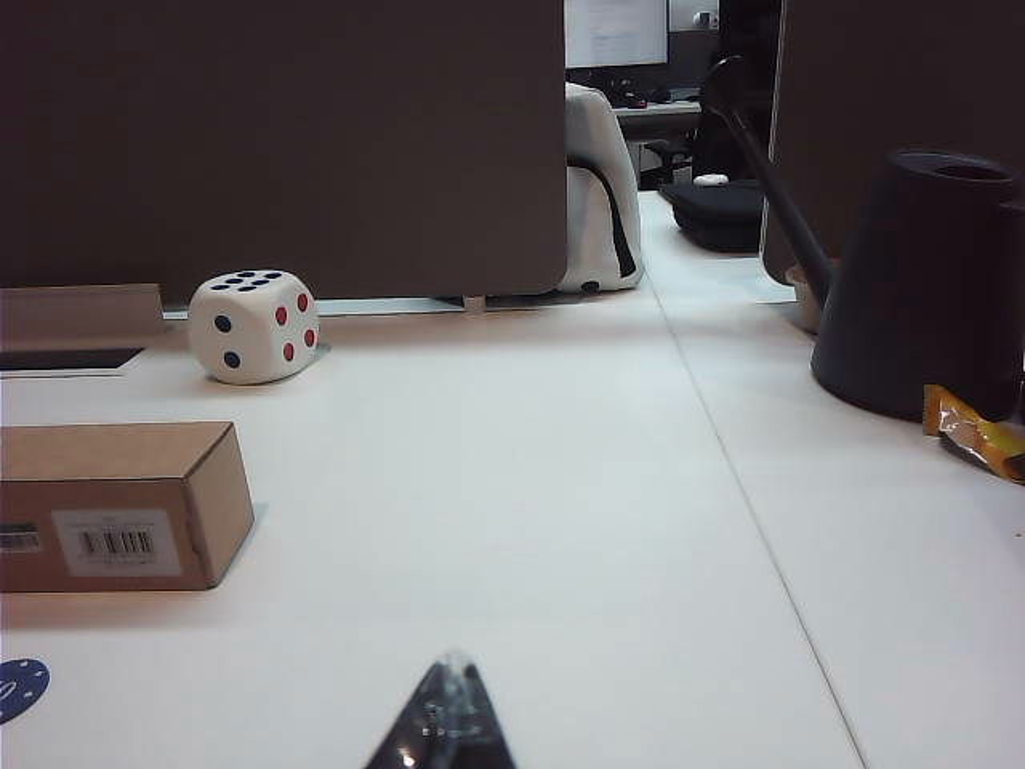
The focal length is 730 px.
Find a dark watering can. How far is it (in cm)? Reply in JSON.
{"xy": [929, 281], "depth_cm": 49.1}
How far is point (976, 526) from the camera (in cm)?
40.4
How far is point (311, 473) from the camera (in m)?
0.485
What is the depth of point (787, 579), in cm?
37.1
